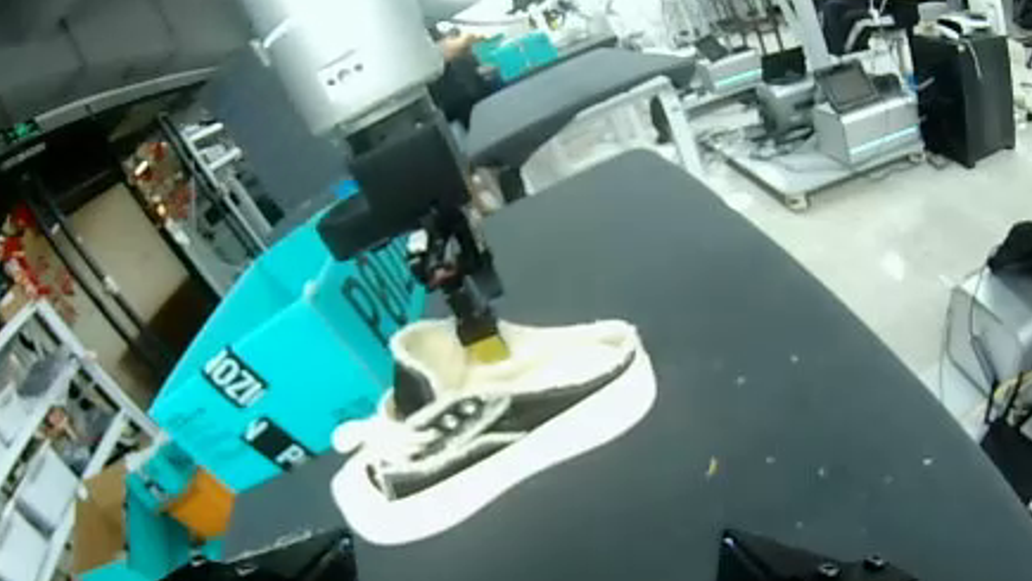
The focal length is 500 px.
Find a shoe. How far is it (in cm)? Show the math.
Pixel: (463, 428)
Edges: (433, 320), (521, 481)
Size in pixels = √((521 - 433)² + (481 - 320)²) = 183 px
Real size ≈ 12.9 cm
Depth = focal length × real size / size in pixels = 500 × 12.9 / 183 = 35.2 cm
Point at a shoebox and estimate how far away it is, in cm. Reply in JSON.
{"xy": [290, 361], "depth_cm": 44.0}
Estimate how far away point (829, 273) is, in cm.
135.8
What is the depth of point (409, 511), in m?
0.35
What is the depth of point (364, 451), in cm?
35.9
